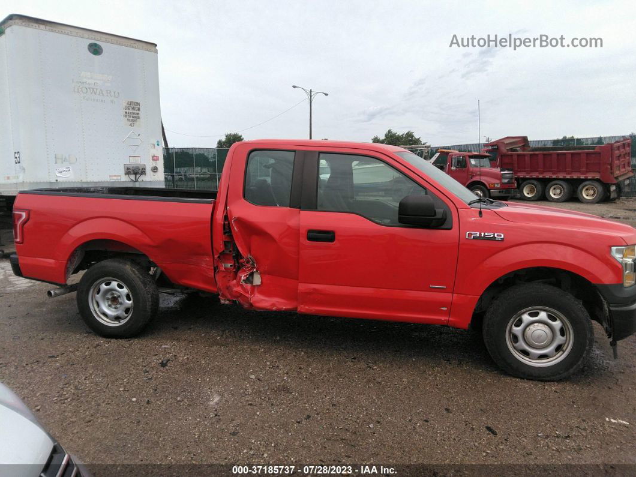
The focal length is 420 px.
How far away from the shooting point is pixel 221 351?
3947mm

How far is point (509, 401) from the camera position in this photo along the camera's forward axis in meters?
3.12

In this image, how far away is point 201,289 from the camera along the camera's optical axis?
412cm

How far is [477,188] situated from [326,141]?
1624 cm

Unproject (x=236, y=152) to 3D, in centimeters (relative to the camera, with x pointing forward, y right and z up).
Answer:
(394, -76, 80)

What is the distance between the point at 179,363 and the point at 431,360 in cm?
223

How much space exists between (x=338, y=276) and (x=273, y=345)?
1.07m

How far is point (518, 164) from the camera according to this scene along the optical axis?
19671 millimetres

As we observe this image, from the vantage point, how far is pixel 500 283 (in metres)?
3.52

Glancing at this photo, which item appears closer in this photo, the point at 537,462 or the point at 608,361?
the point at 537,462

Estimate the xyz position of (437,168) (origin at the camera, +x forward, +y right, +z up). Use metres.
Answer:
(4.21, 1.19, 0.69)

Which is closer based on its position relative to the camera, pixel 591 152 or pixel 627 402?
pixel 627 402

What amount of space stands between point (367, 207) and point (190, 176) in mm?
14879

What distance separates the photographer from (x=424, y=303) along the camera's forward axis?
3453 millimetres

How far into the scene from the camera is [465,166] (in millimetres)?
18421

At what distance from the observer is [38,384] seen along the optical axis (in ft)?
10.9

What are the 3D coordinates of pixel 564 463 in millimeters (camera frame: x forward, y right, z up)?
(2492, 1454, -1325)

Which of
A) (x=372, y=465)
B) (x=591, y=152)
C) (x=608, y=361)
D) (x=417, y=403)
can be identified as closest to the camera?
(x=372, y=465)

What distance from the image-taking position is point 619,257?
3.16 meters

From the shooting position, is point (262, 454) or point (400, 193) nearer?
point (262, 454)

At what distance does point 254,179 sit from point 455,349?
247 cm

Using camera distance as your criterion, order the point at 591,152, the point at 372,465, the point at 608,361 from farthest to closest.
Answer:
the point at 591,152 → the point at 608,361 → the point at 372,465

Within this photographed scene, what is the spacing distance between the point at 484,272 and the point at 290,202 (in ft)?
5.57
